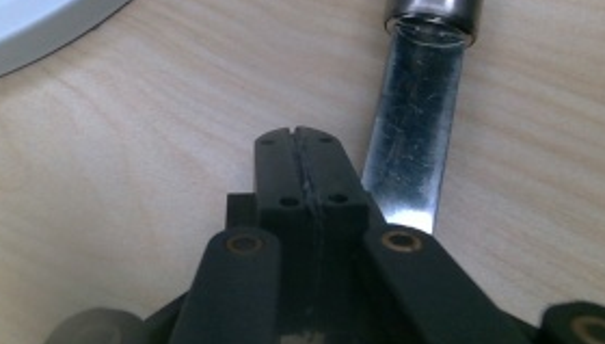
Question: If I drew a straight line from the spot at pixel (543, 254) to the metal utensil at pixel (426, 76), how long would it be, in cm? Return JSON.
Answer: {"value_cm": 4.8}

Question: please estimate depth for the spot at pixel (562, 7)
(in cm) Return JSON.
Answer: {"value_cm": 13.1}

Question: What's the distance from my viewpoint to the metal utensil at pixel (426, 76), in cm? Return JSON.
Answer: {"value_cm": 11.8}

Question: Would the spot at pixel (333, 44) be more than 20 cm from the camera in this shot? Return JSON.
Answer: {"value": false}

